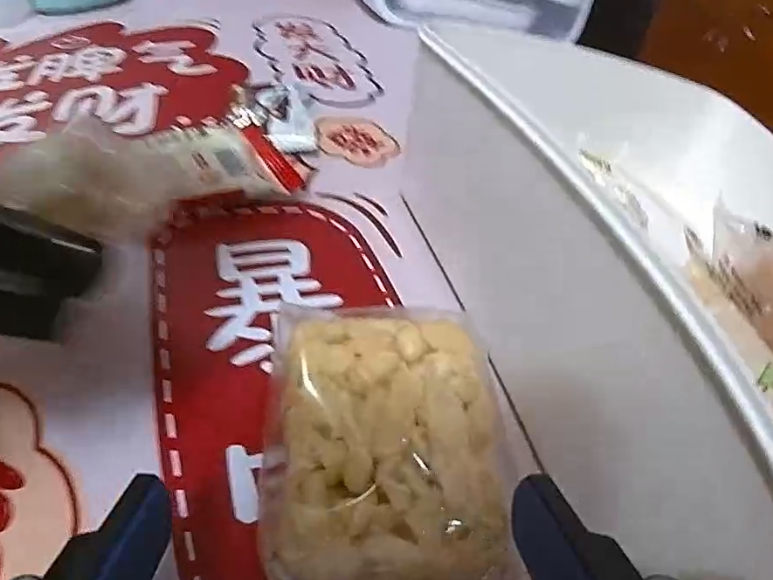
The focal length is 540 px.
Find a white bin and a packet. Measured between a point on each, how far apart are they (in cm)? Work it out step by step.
White bin: at (628, 388), depth ~ 12.0 cm
Packet: at (385, 486), depth ~ 12.7 cm
Gap across the image ~ 6.5 cm
Depth gap = 12.7 - 12.0 = 0.7 cm
Straight-line distance = sqrt(gap across the image**2 + depth gap**2) = sqrt(6.5**2 + 0.7**2) = 6.5 cm
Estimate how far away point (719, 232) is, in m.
0.213
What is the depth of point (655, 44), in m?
1.619
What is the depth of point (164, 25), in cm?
41.3
